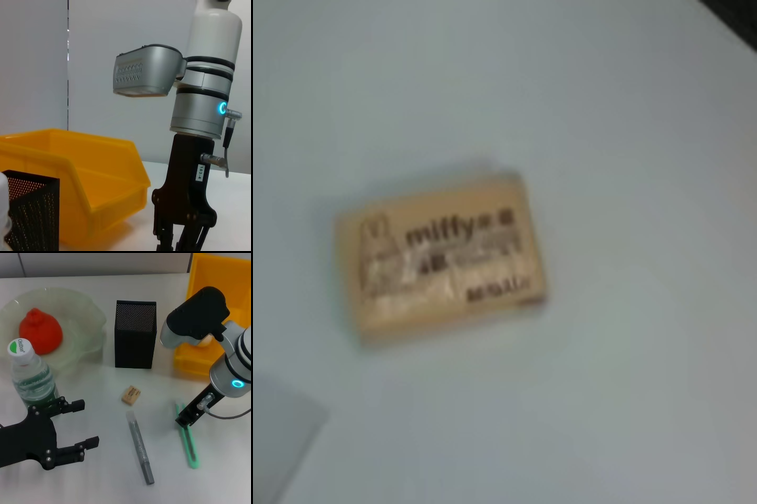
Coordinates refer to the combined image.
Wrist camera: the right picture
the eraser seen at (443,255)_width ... 2.2 centimeters
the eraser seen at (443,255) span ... 3.1 centimeters
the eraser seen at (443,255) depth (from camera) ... 19.8 centimeters
